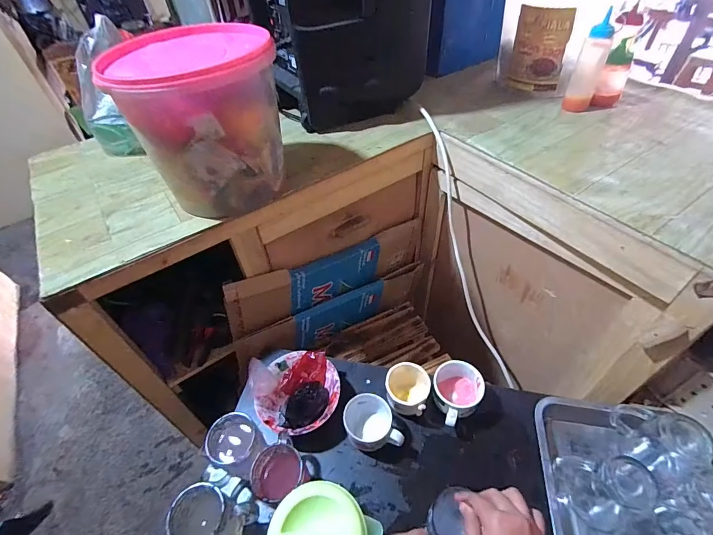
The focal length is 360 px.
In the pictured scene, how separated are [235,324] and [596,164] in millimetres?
783

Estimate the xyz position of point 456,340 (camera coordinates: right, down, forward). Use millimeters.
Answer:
(276, 200, 1004)

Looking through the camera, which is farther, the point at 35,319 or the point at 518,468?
the point at 35,319

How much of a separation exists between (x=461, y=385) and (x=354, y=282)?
1.160 ft

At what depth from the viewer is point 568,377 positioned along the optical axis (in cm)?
83.6

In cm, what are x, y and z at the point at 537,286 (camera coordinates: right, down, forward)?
(40.0, 4.2, 80.3)

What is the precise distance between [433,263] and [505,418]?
47.4 centimetres

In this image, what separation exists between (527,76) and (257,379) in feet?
3.033

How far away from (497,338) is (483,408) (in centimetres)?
33.3

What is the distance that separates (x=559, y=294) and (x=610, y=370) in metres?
0.169

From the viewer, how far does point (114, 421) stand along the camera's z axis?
5.011 feet

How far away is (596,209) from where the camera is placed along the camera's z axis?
0.601 meters

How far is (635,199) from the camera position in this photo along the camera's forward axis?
0.612m

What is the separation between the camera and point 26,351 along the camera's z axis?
1844mm

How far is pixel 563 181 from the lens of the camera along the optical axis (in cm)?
64.9

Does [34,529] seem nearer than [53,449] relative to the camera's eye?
Yes

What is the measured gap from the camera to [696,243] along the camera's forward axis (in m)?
0.532

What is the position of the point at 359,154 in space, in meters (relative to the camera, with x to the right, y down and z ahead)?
(0.006, -0.238, 0.759)

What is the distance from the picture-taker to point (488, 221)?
833mm

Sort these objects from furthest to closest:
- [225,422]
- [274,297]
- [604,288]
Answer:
[274,297], [604,288], [225,422]

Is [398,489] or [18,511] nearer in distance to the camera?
[398,489]

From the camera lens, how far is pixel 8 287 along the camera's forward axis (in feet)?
6.787

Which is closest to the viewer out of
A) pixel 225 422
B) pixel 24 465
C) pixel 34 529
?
pixel 225 422
